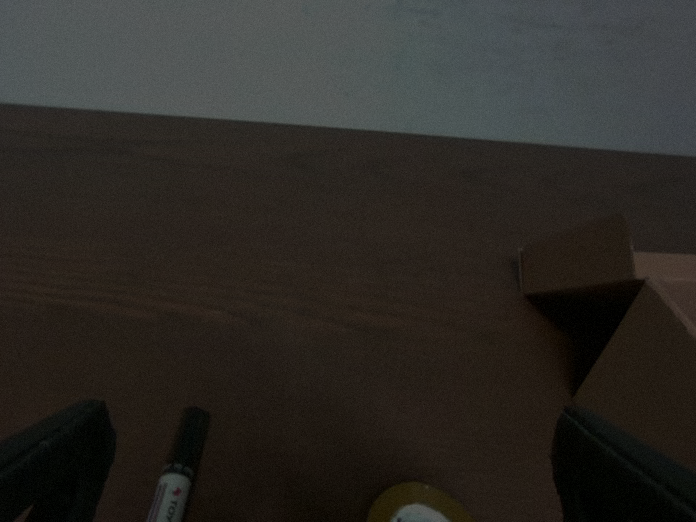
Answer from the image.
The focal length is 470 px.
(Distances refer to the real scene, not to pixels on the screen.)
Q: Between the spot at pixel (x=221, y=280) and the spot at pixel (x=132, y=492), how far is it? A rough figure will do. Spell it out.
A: sixteen centimetres
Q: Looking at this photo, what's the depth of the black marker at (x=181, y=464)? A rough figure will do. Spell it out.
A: twenty-three centimetres
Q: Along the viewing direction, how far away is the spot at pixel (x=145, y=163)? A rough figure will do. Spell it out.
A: forty-eight centimetres
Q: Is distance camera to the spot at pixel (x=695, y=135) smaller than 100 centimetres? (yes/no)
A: yes
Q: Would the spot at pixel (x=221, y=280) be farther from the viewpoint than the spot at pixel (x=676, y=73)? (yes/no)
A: no
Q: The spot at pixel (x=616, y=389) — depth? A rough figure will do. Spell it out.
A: twenty-five centimetres
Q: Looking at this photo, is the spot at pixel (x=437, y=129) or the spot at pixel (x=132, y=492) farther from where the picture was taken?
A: the spot at pixel (x=437, y=129)
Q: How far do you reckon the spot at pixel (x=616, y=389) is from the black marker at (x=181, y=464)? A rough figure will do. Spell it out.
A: twenty-three centimetres
